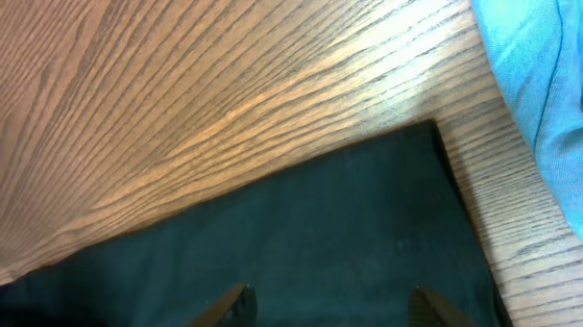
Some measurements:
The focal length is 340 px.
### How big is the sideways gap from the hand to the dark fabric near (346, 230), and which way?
1.1 centimetres to the right

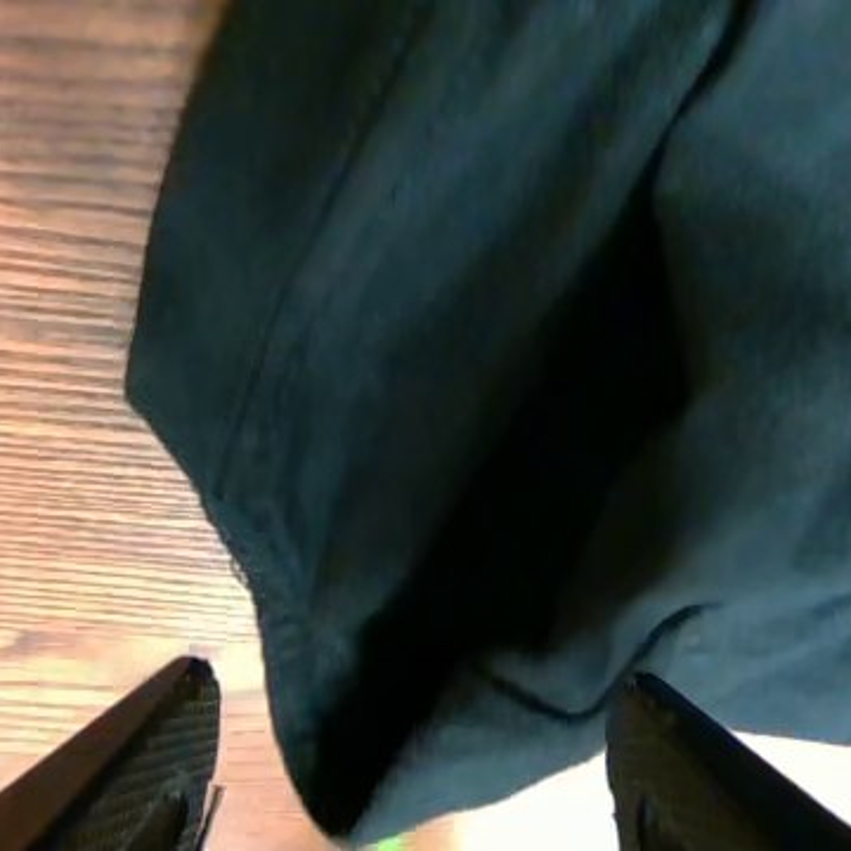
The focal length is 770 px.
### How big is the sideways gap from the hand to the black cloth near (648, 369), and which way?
3.4 centimetres to the right

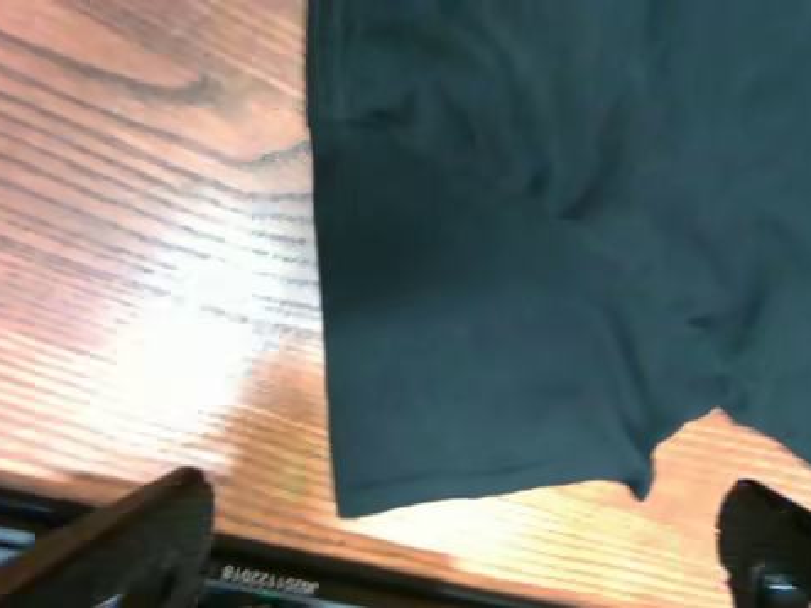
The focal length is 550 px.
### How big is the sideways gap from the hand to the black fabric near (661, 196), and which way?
7.3 centimetres to the right

